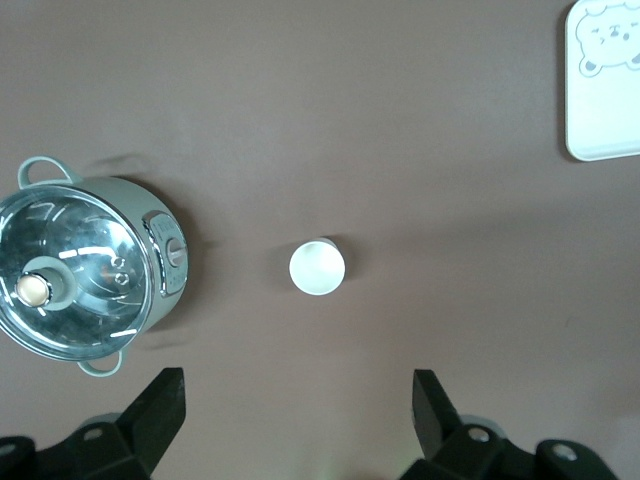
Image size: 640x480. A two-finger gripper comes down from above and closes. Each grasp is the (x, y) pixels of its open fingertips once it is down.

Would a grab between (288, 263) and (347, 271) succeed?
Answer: Yes

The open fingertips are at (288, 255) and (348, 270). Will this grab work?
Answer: Yes

